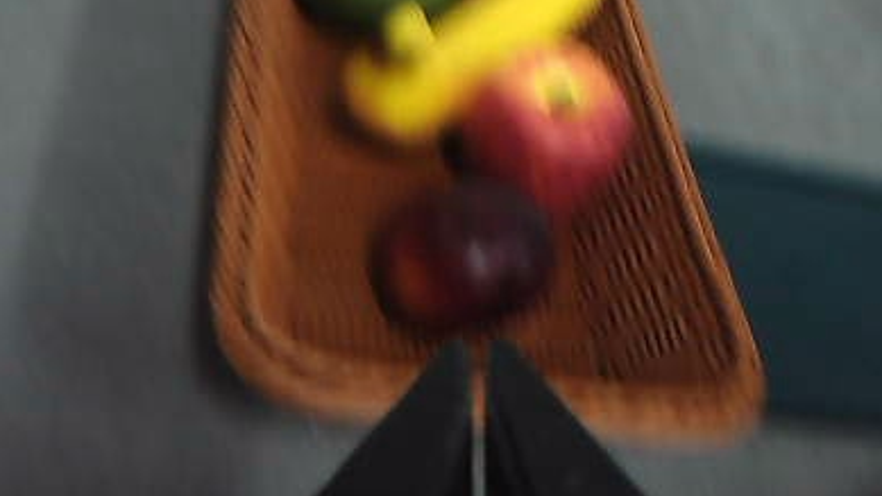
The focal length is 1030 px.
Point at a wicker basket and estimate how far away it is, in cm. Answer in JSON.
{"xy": [640, 338], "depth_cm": 40.9}
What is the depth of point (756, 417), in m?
0.441
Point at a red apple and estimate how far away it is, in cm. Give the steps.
Location: (549, 123)
Edges: (499, 72), (606, 180)
Apparent span = √((606 - 499)² + (180 - 72)²) = 152 px
Actual span ≈ 6.2 cm
Distance = focal length × actual span / apparent span = 1030 × 6.2 / 152 = 42.0 cm
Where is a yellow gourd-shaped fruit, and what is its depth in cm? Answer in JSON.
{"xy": [409, 89], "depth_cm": 39.8}
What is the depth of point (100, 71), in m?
0.437
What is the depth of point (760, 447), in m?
0.432
